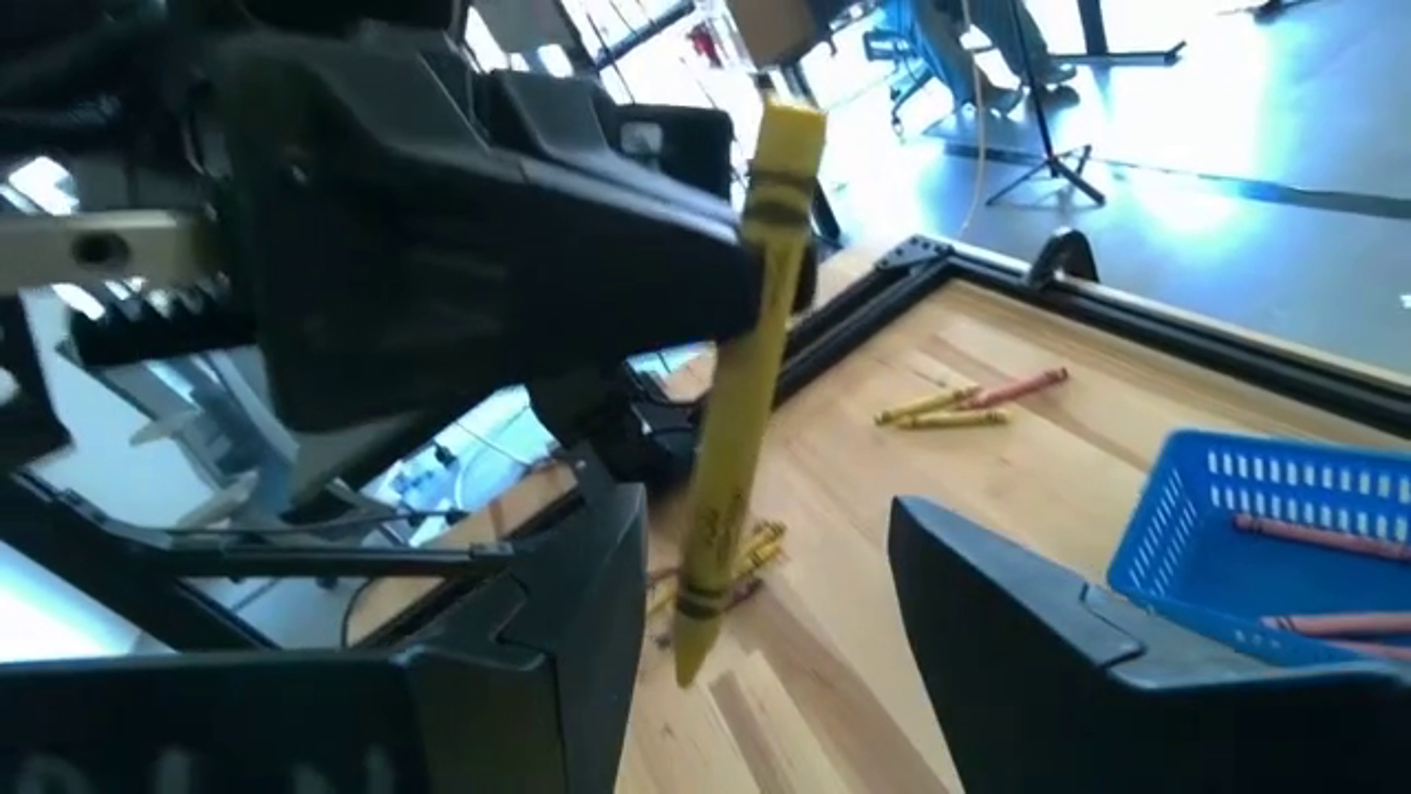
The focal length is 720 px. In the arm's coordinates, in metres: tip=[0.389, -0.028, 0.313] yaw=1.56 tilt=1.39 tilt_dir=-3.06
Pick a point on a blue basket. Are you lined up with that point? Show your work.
Blue basket: pixel (1202, 572)
Going straight down, the gripper lands at: (787, 519)
Gap right in the image ≈ 0.123 m
Gap up in the image ≈ 0.195 m (measured in the arm's xy plane; from this camera angle, the point appears below the landing spot)
Image right, in the arm's axes = (cos(yaw), sin(yaw)) = (cos(1.56), sin(1.56)) = (0.011, 1.000)
Image up, in the arm's axes = (-sin(yaw), cos(yaw)) = (-1.000, 0.011)
Move = gap right · image right + gap up · image up = 0.123 · (0.011, 1.000) + 0.195 · (-1.000, 0.011) = (-0.194, 0.125) m
New position = tip + move = (0.389, -0.028) + (-0.194, 0.125) = (0.195, 0.097) m
Distance to move = √((-0.194)² + 0.125²) = 0.231 m
Lined up (within 0.02 m)? 0.231 ≥ 0.02, so no
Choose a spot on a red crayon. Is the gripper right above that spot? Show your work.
Red crayon: pixel (1370, 548)
Going straight down, the gripper lands at: (787, 519)
Gap right in the image ≈ 0.193 m
Gap up in the image ≈ 0.177 m (measured in the arm's xy plane; from this camera angle, the point appears below the landing spot)
Image right, in the arm's axes = (cos(yaw), sin(yaw)) = (cos(1.56), sin(1.56)) = (0.011, 1.000)
Image up, in the arm's axes = (-sin(yaw), cos(yaw)) = (-1.000, 0.011)
Move = gap right · image right + gap up · image up = 0.193 · (0.011, 1.000) + 0.177 · (-1.000, 0.011) = (-0.175, 0.195) m
New position = tip + move = (0.389, -0.028) + (-0.175, 0.195) = (0.214, 0.167) m
Distance to move = √((-0.175)² + 0.195²) = 0.262 m
Lined up (within 0.02 m)? 0.262 ≥ 0.02, so no
